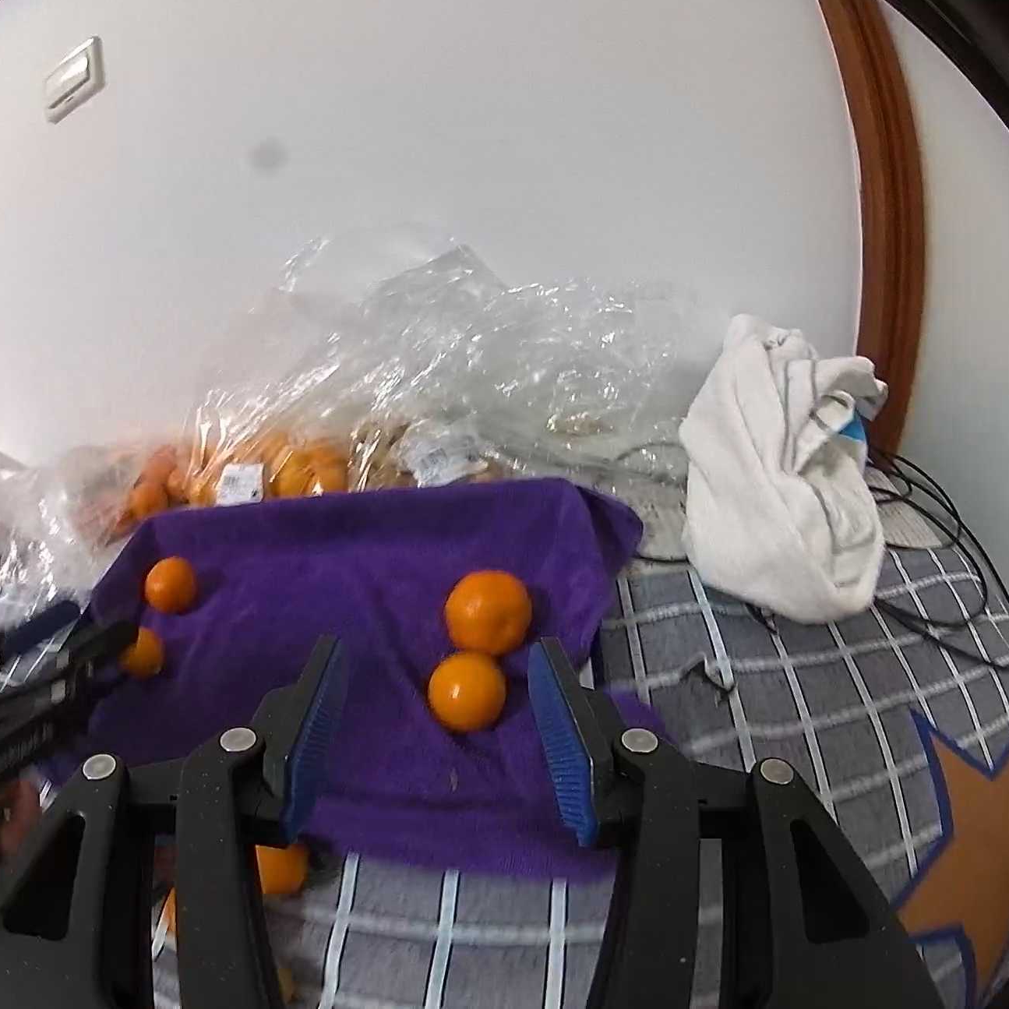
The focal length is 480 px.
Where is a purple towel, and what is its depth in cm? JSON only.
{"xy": [351, 558], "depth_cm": 31.5}
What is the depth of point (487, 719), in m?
0.195
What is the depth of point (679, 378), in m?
0.336
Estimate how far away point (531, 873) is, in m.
0.146
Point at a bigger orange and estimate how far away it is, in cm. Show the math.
Position in the image: (488, 612)
Edge pixels: (445, 606), (531, 619)
Size in pixels = √((531 - 445)² + (619 - 606)²) = 87 px
True size ≈ 4.2 cm
Depth = focal length · true size / size in pixels = 480 · 4.2 / 87 = 23.2 cm
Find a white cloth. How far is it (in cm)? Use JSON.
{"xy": [780, 480], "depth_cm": 19.9}
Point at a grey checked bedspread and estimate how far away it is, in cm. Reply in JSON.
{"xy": [780, 737], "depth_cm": 16.2}
